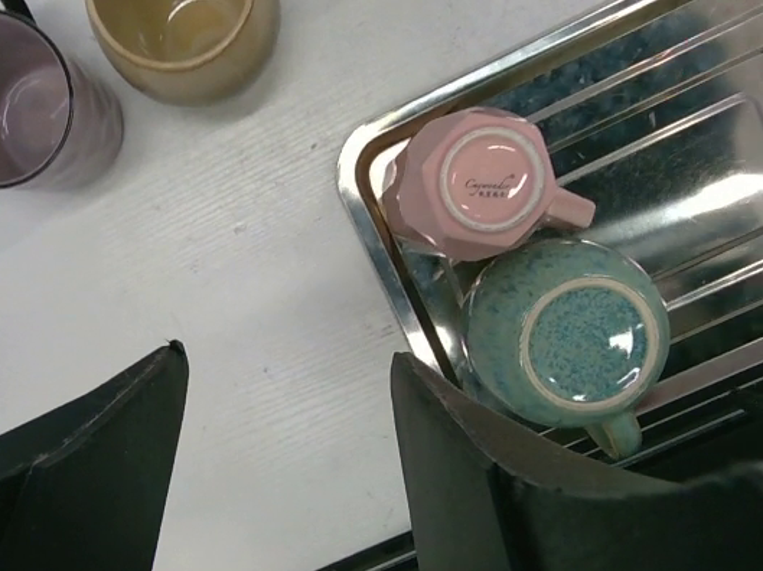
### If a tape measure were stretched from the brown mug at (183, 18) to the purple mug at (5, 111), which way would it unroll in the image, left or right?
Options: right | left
left

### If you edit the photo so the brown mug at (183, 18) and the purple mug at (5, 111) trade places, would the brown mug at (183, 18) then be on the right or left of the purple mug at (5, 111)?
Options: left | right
left

